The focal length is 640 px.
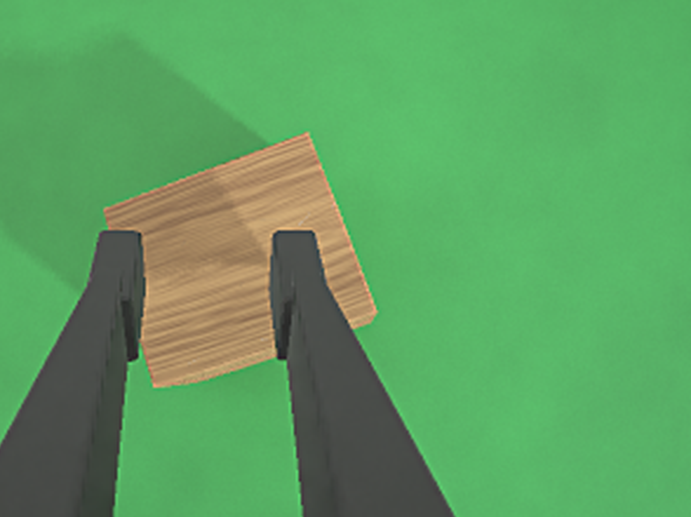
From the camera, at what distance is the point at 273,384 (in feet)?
0.63

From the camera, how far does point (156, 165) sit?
20.2cm

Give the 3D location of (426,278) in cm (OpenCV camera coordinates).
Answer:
(2.5, 0.6, 19.5)

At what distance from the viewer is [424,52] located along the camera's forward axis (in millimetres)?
207

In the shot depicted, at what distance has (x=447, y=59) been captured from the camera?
206 mm

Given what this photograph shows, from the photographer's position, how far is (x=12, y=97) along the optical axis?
20.6 cm

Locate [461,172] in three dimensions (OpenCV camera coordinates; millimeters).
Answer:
(37, -26, 200)

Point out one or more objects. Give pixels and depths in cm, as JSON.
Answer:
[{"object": "block", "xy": [229, 259], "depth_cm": 15.0}]

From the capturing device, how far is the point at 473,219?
0.649 ft

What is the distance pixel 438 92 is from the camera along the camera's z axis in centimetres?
20.4

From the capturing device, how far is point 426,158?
0.20 metres
